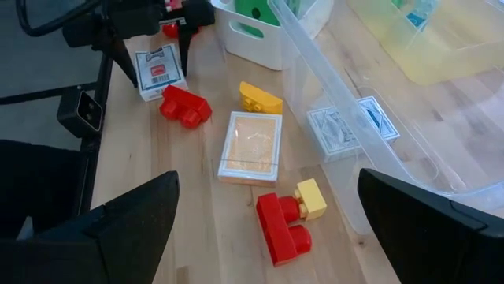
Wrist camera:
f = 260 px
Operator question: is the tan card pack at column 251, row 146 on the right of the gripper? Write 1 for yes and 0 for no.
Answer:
0
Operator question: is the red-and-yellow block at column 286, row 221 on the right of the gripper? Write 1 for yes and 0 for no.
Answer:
1
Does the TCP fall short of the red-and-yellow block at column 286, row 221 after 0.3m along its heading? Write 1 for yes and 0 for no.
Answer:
0
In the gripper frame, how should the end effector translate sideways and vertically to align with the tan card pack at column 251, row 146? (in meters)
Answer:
left by 0.011 and down by 0.057
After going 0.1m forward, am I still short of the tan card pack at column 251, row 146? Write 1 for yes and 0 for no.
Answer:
1
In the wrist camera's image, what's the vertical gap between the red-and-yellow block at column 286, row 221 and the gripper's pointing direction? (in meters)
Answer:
down by 0.110
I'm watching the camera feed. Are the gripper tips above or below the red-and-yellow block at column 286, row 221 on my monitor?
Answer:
above
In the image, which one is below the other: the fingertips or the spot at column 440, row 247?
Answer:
the spot at column 440, row 247
